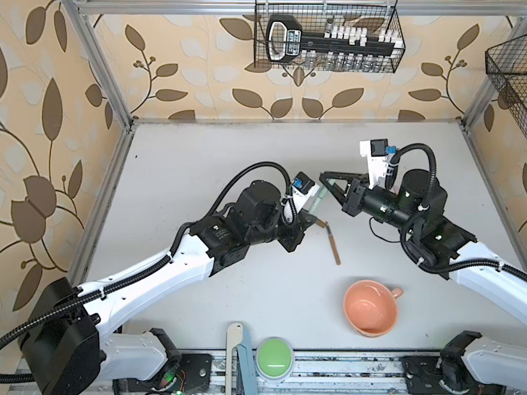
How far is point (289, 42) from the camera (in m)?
0.851
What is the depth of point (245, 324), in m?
0.819
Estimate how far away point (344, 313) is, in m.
0.816
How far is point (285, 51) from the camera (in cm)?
87.5
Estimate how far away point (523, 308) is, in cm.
47.2
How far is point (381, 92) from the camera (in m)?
1.168
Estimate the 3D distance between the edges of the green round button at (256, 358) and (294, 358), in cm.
8.1
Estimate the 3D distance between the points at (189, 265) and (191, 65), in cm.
73.6
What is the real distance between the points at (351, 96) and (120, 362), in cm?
95.4
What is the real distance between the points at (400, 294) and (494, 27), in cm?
76.7
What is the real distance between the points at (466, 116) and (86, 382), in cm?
125.9
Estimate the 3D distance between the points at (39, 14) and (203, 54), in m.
0.403
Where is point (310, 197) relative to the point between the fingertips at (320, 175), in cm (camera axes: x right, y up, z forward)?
-2.5, -3.8, -5.3
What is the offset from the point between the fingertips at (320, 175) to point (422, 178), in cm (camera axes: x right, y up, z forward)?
14.8, 0.3, -14.3
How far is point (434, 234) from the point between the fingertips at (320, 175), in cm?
23.6
